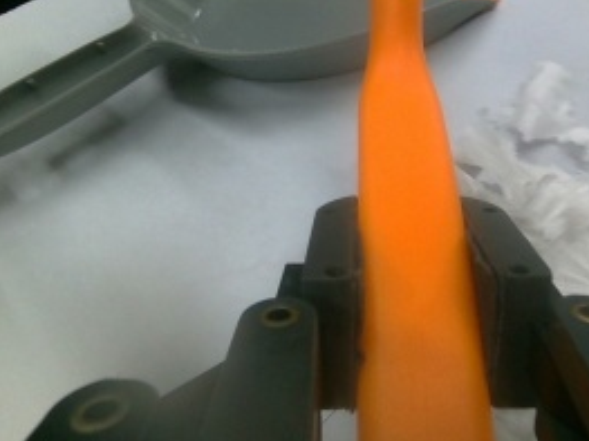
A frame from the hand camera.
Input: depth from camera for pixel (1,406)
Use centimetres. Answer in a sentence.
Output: Seen from the camera, pixel (1,406) lies at a depth of 18.2 cm.
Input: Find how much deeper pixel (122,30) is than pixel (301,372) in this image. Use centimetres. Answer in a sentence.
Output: Subtracting the depth of pixel (301,372) from that of pixel (122,30) gives 17.6 cm.
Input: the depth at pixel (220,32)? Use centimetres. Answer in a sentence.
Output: Pixel (220,32) has a depth from the camera of 27.8 cm.
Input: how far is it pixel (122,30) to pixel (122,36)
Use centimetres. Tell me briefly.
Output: Straight-line distance, pixel (122,30) to pixel (122,36): 0.4 cm.
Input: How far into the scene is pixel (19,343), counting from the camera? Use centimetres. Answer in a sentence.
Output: In camera coordinates, pixel (19,343) has a depth of 19.5 cm.
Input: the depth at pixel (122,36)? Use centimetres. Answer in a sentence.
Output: Along the camera's viewing axis, pixel (122,36) is 23.4 cm out.
